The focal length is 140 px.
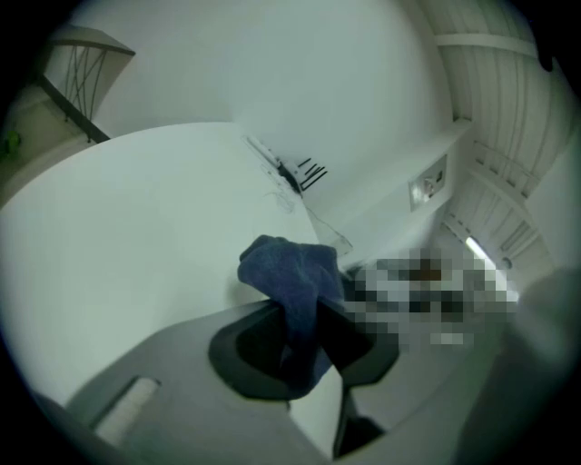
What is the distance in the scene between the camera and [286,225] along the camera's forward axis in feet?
1.277

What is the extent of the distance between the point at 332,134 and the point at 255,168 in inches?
27.78

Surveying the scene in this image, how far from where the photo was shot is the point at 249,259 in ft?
0.338

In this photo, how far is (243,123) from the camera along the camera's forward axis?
0.686 metres

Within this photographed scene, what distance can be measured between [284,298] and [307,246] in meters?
0.046

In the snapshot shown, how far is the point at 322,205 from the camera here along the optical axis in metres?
1.199

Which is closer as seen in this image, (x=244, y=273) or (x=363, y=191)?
(x=244, y=273)

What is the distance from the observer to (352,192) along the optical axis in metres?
1.194

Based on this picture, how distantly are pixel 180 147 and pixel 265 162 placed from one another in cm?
50.6

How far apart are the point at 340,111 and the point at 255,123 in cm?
56.9

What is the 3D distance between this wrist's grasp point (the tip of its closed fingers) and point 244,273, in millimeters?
53

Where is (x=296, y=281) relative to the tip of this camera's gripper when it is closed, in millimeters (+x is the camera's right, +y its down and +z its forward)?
(-8, -17, -13)

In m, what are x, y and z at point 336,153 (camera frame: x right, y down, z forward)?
(0.302, -0.584, 0.931)

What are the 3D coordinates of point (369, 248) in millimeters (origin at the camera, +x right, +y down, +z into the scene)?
(903, 212, 1577)

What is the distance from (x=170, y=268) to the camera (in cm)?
10.1

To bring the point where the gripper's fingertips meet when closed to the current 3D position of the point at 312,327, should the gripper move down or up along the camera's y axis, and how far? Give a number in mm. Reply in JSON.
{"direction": "down", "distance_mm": 21}

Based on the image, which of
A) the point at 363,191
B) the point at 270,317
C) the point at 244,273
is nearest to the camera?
the point at 270,317

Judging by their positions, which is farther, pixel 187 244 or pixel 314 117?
pixel 314 117

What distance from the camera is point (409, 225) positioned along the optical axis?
56.86 inches

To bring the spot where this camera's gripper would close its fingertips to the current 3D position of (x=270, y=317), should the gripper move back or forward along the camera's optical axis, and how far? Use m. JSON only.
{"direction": "back", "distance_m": 0.029}

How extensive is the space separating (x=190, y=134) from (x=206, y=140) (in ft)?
0.176

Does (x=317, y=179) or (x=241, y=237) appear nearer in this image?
(x=241, y=237)

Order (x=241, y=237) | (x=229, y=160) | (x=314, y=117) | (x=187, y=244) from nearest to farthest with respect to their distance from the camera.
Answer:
(x=187, y=244) < (x=241, y=237) < (x=229, y=160) < (x=314, y=117)

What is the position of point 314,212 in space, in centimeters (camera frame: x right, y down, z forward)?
(15.6, -15.5, 114.3)

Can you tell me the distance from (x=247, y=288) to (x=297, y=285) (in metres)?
0.101

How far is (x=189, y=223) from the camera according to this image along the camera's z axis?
14.5 cm

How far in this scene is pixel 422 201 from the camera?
1.169 metres
